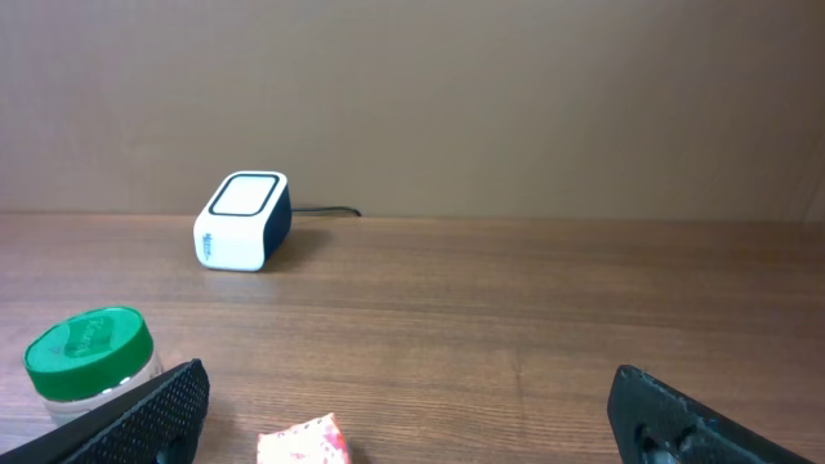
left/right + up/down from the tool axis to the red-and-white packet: left 60 mm, down 154 mm
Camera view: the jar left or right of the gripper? left
